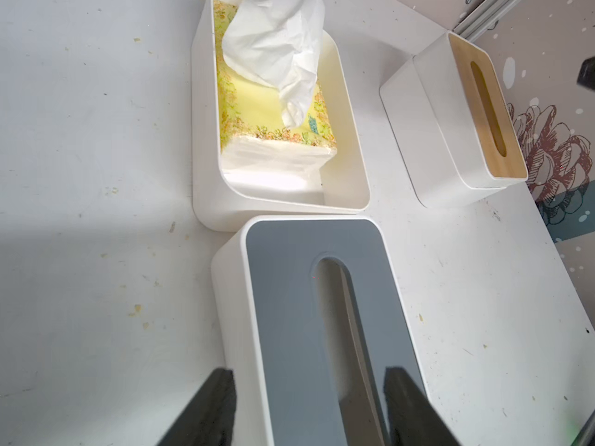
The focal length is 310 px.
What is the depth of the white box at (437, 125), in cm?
39.4
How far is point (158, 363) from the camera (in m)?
0.18
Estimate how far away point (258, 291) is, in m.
0.17
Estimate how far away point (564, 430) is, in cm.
38.4
